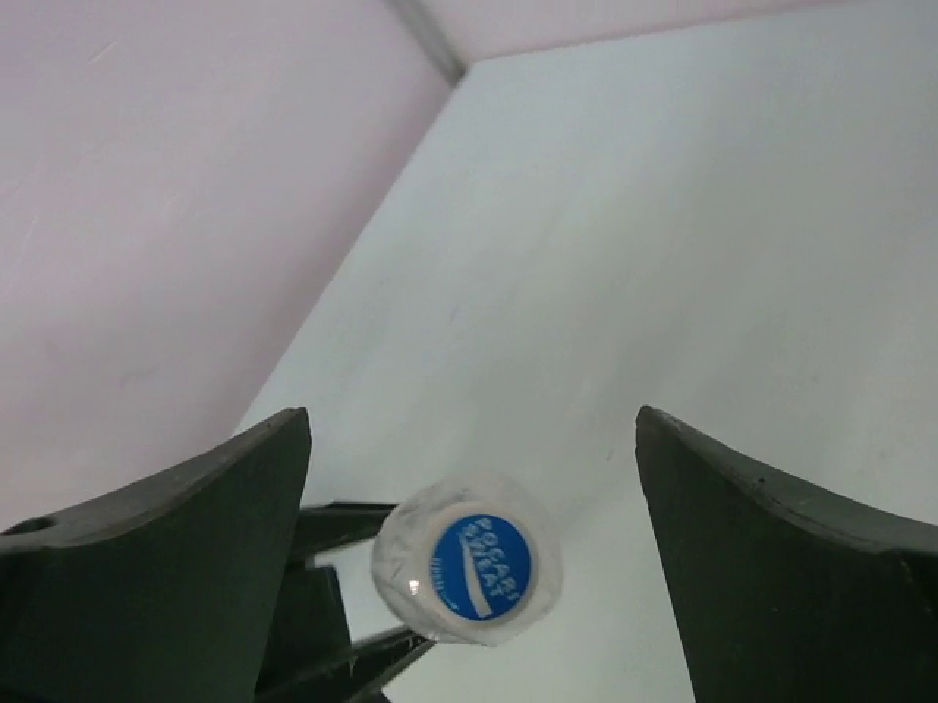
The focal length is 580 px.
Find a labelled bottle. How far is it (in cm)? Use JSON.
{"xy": [466, 564], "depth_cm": 18.1}
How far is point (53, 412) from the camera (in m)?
0.622
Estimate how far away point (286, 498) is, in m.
0.131
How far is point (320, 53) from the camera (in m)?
0.736
